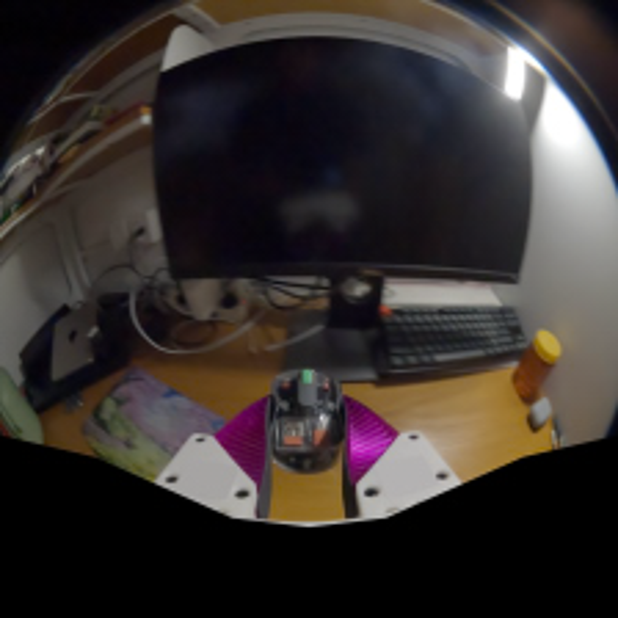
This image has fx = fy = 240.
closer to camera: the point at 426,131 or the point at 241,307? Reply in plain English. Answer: Of the point at 426,131 and the point at 241,307, the one in front from the camera's view is the point at 426,131.
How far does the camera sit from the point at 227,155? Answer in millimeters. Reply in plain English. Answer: Relative to the camera, the point at 227,155 sits at a depth of 224 mm.
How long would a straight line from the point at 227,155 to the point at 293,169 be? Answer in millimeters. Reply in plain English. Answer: The estimated distance from the point at 293,169 to the point at 227,155 is 80 mm.
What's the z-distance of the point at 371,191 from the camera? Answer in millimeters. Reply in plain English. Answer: Looking through the camera, the point at 371,191 is about 249 mm away.
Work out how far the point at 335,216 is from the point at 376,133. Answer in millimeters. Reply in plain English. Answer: From the point at 335,216 to the point at 376,133 it is 115 mm.
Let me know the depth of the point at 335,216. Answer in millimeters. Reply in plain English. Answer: The scene depth at the point at 335,216 is 267 mm.
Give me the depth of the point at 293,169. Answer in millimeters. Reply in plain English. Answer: Relative to the camera, the point at 293,169 sits at a depth of 237 mm.
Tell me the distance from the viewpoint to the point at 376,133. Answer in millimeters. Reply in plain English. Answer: As far as I can tell, the point at 376,133 is 210 mm from the camera.
